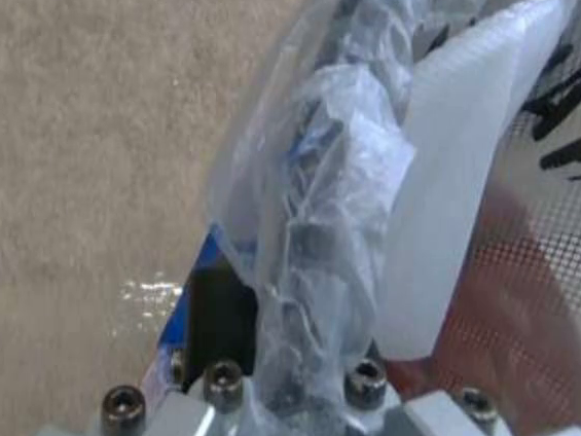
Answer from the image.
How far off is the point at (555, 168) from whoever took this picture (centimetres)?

Depth: 20.6 centimetres.

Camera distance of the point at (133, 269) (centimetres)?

That's 43.7 centimetres.

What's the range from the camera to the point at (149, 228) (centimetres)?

About 45.9 centimetres.

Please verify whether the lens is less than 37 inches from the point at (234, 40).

yep

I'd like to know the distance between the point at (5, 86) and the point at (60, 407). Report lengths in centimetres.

They're about 23.2 centimetres apart.

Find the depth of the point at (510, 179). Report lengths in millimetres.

216 millimetres from the camera.

